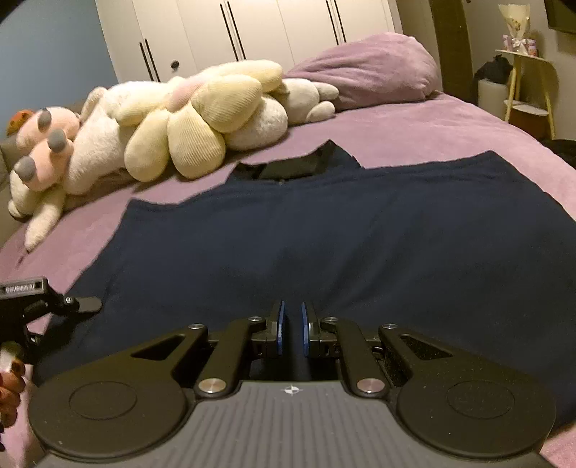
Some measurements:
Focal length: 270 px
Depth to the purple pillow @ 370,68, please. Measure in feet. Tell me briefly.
The distance between the lens and the purple pillow @ 370,68 is 2.1 feet.
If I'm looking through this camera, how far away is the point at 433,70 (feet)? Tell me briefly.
In this image, the depth of the point at 433,70 is roughly 2.1 feet.
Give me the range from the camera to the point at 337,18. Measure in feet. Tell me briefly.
Looking through the camera, the point at 337,18 is about 4.8 feet away.
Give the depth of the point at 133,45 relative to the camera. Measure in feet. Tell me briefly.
The estimated depth of the point at 133,45 from the camera is 5.1 feet.
